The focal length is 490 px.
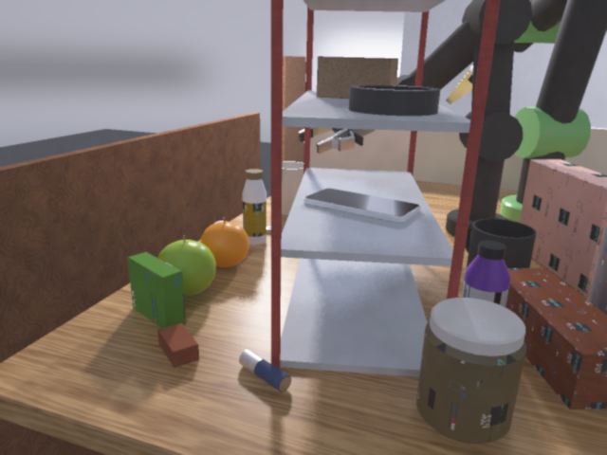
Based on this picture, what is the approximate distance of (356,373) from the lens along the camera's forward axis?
0.529 meters

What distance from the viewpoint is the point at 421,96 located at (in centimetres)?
47.2

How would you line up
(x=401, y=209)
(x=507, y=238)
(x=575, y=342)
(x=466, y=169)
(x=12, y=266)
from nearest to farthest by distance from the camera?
(x=466, y=169) → (x=575, y=342) → (x=401, y=209) → (x=507, y=238) → (x=12, y=266)

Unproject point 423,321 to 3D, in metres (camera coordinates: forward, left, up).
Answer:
(0.620, -0.153, -0.121)

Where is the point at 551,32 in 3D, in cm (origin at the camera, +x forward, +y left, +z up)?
(110.6, -56.6, 44.4)

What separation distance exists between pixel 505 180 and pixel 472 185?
94.2 cm

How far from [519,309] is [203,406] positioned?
379 mm

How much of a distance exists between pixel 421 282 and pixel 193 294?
1.133 feet

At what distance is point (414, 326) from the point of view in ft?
1.997

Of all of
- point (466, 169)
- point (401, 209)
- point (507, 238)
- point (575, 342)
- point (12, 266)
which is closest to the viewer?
point (466, 169)

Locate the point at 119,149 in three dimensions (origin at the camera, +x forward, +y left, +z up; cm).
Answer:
(93.5, 35.4, 15.1)

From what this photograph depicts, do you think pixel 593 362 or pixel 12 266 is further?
pixel 12 266

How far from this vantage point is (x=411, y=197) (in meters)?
0.686

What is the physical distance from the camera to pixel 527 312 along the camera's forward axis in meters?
0.561

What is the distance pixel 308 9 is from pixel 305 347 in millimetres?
528

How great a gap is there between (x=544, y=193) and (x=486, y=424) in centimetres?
51.8

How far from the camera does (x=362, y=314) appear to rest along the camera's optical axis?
0.635 m

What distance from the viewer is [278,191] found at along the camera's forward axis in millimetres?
466

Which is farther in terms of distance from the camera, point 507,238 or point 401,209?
point 507,238

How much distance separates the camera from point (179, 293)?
1.962 ft

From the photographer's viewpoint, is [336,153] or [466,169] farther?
[336,153]

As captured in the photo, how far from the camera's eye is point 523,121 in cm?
100.8

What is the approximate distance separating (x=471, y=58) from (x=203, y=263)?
61.2 centimetres
